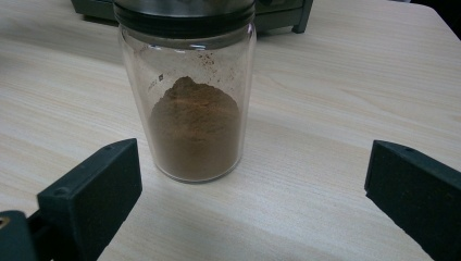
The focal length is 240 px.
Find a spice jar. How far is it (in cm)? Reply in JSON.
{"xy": [187, 39], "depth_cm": 11.4}
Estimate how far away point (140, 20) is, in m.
0.111
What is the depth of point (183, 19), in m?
0.108
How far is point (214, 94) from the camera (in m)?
0.135
